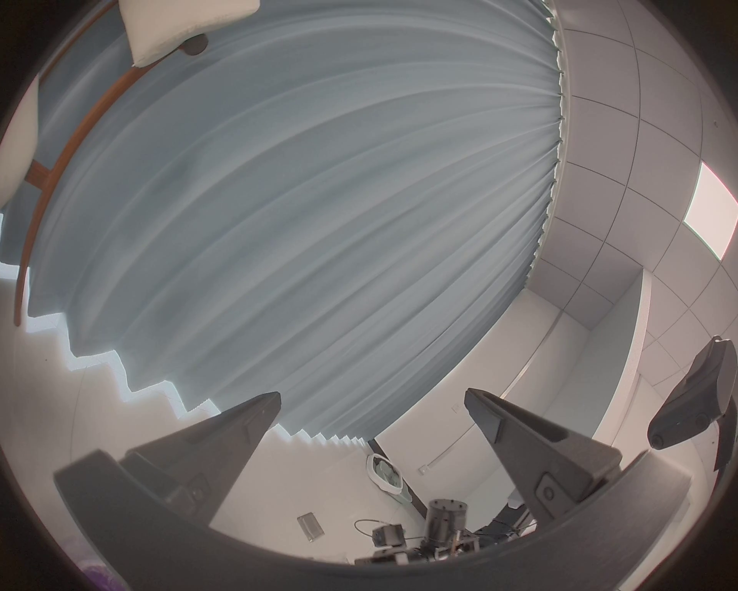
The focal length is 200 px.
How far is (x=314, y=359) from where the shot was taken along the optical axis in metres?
0.72

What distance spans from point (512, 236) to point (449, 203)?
841 mm

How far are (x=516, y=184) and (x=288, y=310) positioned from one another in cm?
134.9

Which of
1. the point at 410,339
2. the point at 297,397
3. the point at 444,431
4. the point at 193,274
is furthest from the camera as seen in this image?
the point at 444,431

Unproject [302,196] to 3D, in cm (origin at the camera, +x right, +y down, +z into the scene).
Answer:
(-16.0, -23.8, 43.7)

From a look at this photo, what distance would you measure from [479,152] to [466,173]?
0.13 meters

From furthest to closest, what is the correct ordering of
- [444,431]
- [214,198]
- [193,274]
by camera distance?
[444,431]
[193,274]
[214,198]

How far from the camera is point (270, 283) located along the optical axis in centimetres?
49.6

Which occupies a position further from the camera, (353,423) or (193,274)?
(353,423)

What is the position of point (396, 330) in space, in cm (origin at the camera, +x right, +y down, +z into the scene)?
(13.1, 16.5, 91.8)

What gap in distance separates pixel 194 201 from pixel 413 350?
1154 mm

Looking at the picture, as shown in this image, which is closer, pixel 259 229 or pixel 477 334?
pixel 259 229

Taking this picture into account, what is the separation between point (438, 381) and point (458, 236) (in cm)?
166.2

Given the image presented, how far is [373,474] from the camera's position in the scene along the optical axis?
1.28 m

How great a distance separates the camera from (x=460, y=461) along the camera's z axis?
1.50m

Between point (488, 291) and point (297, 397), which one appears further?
point (488, 291)

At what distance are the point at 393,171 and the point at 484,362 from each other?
85.89 inches

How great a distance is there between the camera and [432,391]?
1.97m

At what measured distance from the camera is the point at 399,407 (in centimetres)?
167.9

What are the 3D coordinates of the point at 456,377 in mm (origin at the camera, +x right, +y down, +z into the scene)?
(956, 889, 1966)

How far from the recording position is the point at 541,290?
6.741ft

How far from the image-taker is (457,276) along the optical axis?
98.3 cm

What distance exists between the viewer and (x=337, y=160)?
428 millimetres
